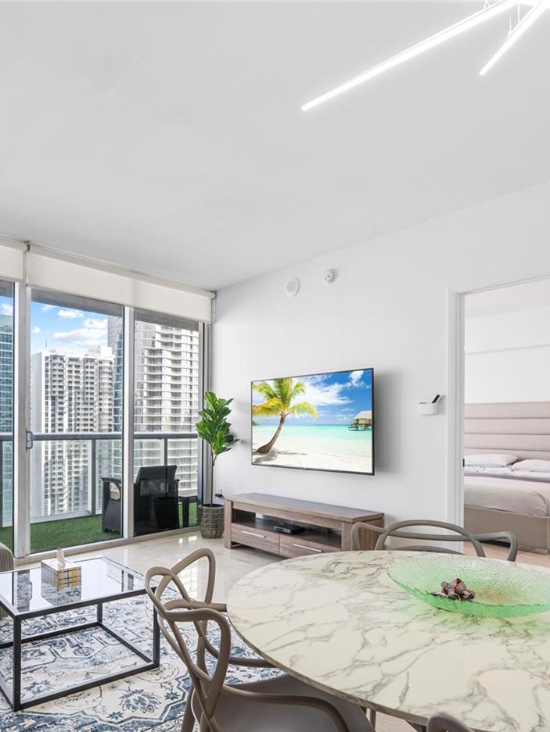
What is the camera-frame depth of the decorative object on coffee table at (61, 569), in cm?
237.1
